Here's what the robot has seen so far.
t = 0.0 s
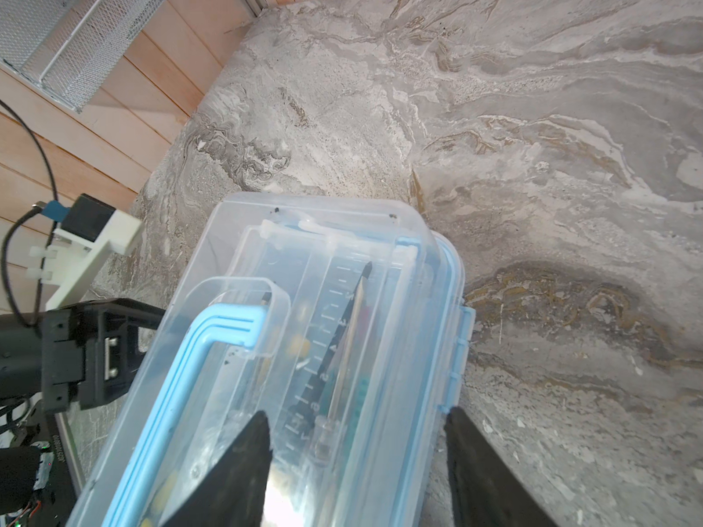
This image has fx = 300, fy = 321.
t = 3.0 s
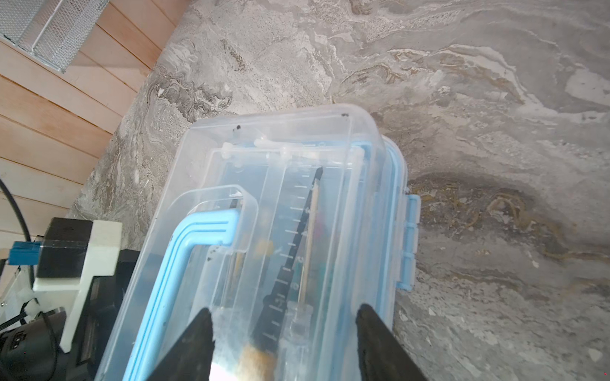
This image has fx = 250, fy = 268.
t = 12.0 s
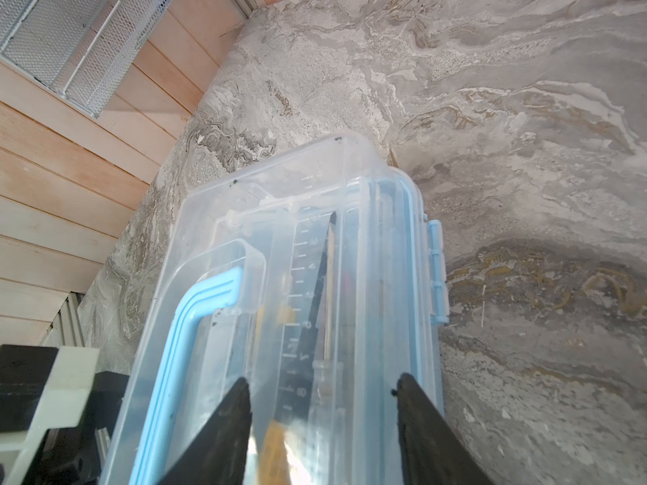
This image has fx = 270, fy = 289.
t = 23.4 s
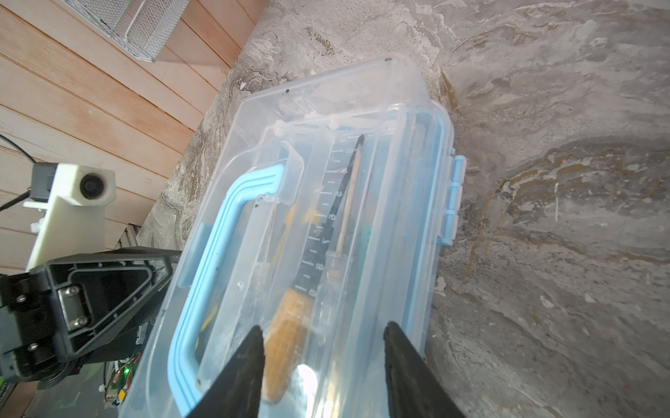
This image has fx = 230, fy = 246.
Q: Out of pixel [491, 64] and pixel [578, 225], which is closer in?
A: pixel [578, 225]
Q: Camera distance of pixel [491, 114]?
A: 19.9 cm
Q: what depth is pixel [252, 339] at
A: 8.4 cm
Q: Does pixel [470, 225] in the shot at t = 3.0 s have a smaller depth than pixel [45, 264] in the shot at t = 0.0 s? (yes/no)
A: yes
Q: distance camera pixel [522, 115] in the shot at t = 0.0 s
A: 25.4 cm
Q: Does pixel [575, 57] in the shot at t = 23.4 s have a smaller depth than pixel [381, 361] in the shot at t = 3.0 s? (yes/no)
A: no
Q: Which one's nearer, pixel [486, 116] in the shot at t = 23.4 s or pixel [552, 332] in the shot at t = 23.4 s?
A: pixel [552, 332] in the shot at t = 23.4 s
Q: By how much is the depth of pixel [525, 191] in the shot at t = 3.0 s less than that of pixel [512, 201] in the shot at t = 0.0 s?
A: 4.0 cm
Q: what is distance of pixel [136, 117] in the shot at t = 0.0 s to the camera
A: 56.8 cm
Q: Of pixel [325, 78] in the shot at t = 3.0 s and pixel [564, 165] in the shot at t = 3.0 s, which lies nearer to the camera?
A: pixel [564, 165] in the shot at t = 3.0 s
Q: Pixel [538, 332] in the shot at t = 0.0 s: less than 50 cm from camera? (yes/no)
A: yes
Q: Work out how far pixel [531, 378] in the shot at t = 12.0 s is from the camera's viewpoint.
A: 15.8 cm
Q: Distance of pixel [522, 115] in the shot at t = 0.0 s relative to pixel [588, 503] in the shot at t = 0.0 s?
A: 25.9 cm
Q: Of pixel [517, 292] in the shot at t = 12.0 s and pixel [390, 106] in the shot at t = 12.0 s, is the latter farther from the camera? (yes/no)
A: yes
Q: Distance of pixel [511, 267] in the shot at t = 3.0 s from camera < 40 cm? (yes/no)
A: yes
